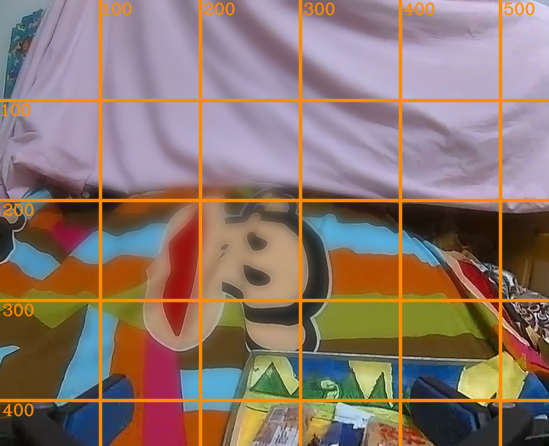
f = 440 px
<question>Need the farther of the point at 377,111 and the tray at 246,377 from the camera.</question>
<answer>The point at 377,111.</answer>
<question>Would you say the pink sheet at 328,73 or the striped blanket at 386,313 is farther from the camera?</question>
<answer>The pink sheet.</answer>
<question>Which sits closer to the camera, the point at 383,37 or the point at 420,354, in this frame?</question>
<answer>The point at 420,354.</answer>
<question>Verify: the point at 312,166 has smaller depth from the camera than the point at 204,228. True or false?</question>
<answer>False.</answer>
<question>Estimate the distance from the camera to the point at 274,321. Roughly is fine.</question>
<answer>57 centimetres.</answer>
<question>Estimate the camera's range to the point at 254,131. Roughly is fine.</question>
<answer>84 centimetres.</answer>
